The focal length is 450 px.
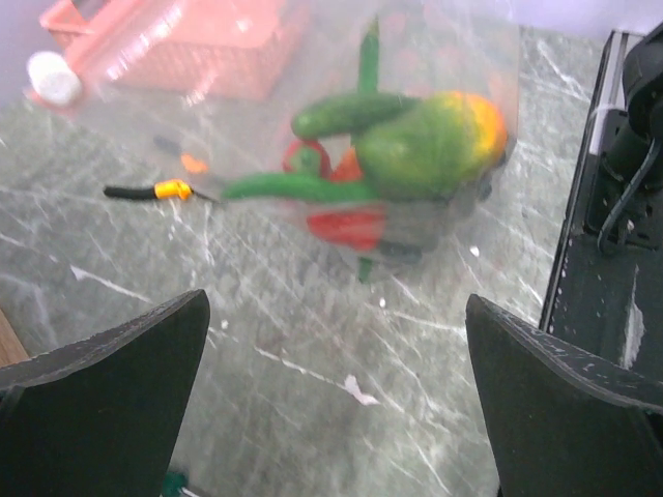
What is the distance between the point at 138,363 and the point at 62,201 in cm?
48.0

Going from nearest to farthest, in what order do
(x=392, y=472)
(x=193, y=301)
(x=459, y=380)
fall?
(x=193, y=301), (x=392, y=472), (x=459, y=380)

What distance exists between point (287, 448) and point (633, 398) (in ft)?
1.031

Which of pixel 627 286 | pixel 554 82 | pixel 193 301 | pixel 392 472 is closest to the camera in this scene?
pixel 193 301

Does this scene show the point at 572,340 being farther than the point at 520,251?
No

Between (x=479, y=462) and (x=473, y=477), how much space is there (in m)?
0.012

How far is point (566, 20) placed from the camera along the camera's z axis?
2.110 feet

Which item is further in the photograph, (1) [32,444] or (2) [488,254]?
(2) [488,254]

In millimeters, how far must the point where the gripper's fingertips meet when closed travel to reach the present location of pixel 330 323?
252

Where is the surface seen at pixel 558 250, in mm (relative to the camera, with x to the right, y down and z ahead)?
(221, 2, 423)

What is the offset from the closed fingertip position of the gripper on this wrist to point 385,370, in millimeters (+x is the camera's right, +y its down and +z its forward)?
(44, 83, 220)

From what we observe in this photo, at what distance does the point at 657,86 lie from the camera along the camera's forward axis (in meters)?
0.359

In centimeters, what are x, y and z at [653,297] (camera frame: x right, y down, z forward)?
(28.7, 4.4, 38.1)

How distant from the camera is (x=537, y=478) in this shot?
0.089m

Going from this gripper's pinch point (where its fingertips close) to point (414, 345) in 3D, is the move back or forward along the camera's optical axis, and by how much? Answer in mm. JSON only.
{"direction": "forward", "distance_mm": 229}

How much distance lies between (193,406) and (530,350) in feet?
1.078

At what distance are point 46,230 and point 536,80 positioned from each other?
612 mm

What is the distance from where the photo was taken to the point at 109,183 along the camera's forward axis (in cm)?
51.6

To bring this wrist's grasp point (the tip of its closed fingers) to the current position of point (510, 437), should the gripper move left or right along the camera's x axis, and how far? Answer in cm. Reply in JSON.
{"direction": "right", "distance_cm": 4.1}

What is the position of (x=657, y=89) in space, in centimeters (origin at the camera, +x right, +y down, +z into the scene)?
(27.5, -13.4, 36.1)

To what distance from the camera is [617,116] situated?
511mm

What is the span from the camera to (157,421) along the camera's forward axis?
11.4 cm

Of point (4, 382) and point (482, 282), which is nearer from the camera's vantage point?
point (4, 382)

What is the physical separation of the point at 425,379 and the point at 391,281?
0.097 m

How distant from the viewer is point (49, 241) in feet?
1.556

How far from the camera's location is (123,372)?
0.321ft

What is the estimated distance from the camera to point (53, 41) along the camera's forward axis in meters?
0.647
